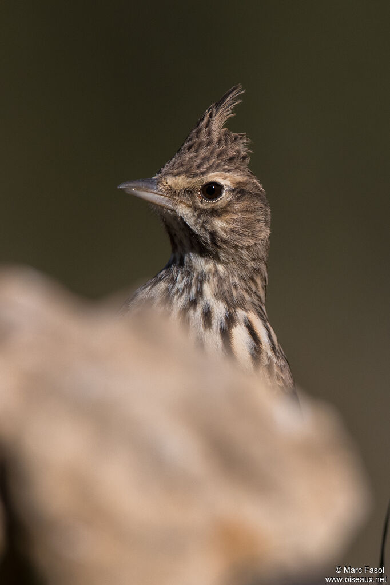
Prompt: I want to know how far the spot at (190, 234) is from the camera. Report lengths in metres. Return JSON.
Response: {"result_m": 0.380}

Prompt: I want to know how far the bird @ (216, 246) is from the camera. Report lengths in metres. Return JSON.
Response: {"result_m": 0.380}

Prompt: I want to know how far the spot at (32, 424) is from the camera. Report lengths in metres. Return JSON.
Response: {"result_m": 0.221}

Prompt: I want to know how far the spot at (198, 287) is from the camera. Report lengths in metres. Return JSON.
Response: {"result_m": 0.370}

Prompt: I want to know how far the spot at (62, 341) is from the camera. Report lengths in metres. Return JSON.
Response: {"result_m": 0.232}

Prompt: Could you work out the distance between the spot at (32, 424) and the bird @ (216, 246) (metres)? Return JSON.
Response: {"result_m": 0.167}

